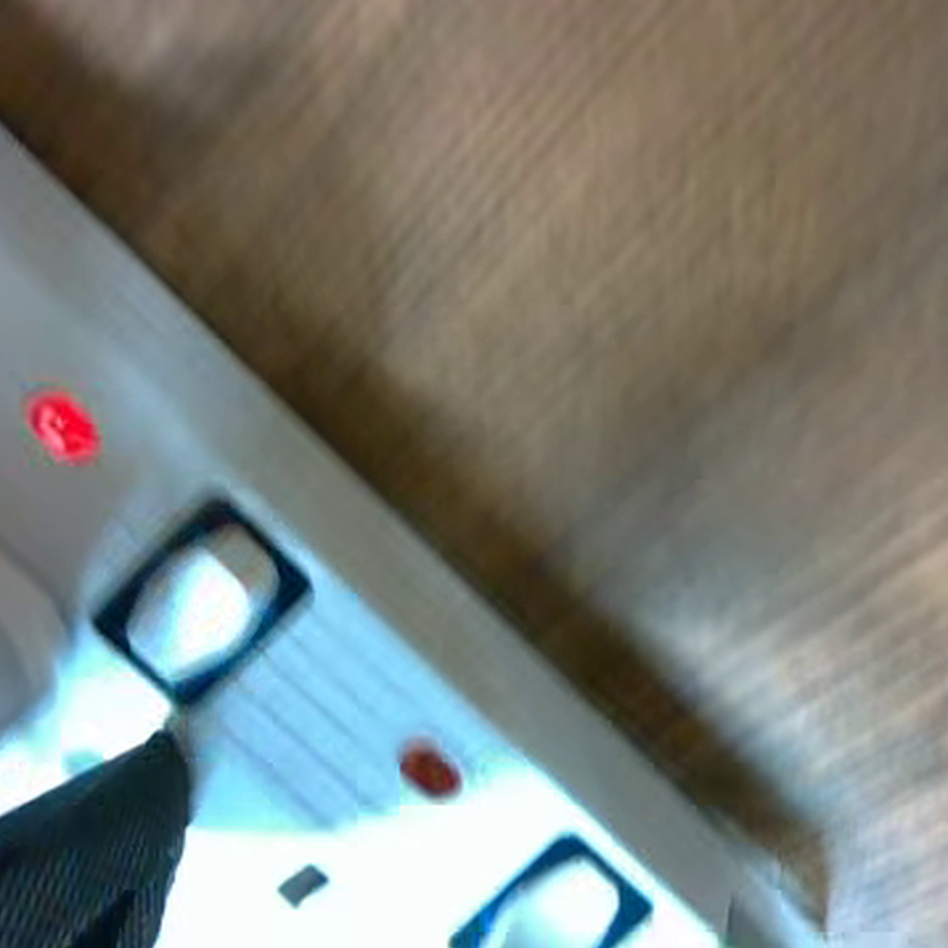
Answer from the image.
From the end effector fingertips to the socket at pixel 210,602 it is 47 mm.
